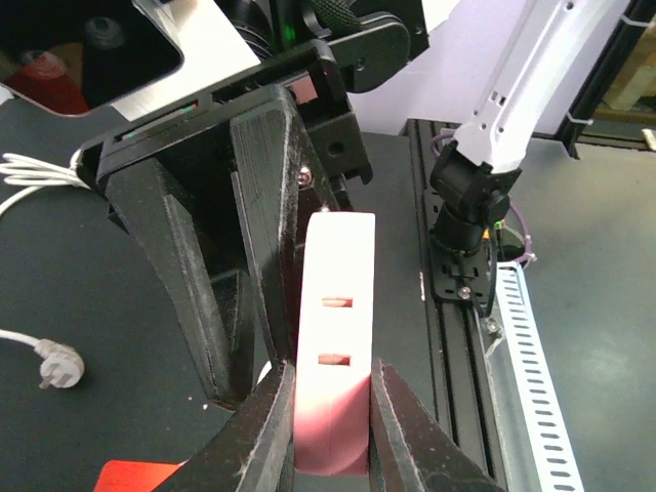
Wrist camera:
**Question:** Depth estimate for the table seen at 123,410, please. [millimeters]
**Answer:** roughly 374 millimeters

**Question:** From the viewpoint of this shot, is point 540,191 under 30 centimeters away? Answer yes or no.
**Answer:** no

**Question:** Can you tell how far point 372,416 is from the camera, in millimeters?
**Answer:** roughly 77 millimeters

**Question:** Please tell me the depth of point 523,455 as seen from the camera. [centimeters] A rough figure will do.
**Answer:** roughly 38 centimeters

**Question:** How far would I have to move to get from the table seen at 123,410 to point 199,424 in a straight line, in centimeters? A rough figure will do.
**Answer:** roughly 7 centimeters

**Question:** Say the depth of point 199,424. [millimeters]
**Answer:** roughly 371 millimeters

